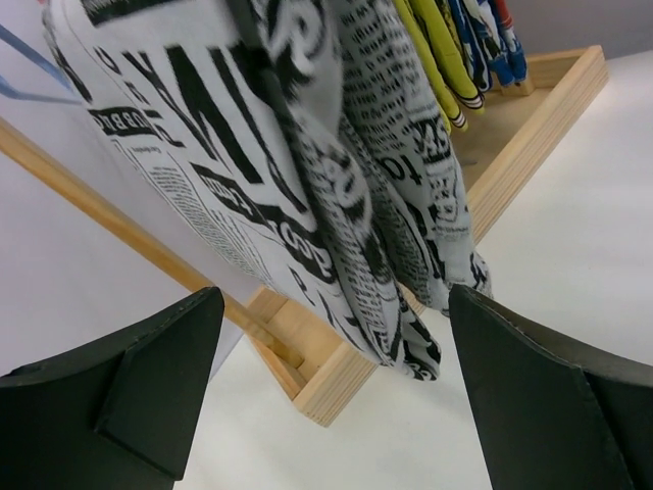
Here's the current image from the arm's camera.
**if the hand moves 200 mm straight ahead, does it still fall short of the yellow-green garment at pixel (430, 17)**
Yes

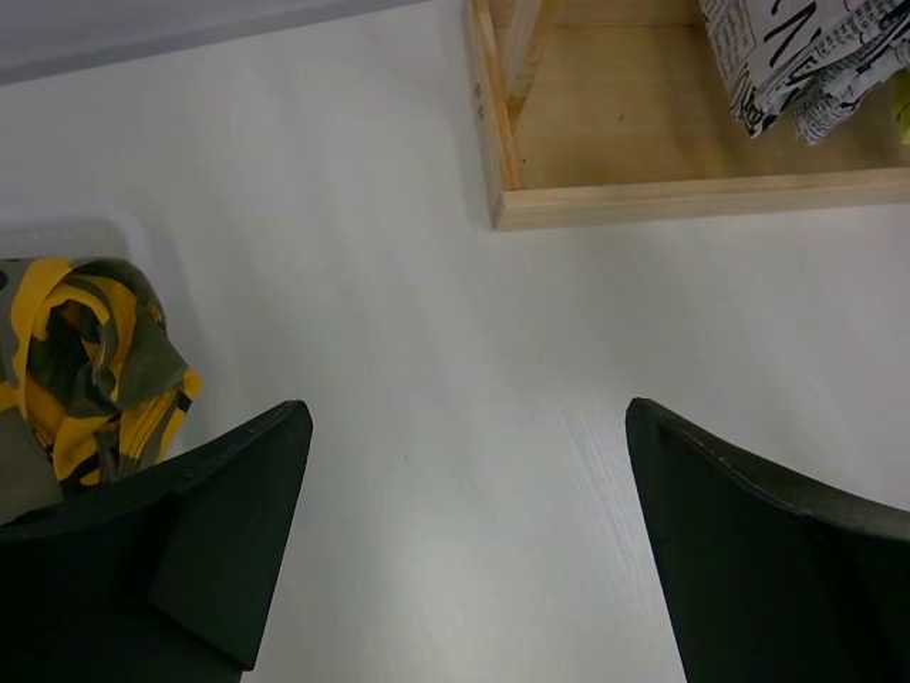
**if the hand moves 40 mm straight ahead, does it still fall short of the grey garment at pixel (30, 487)**
Yes

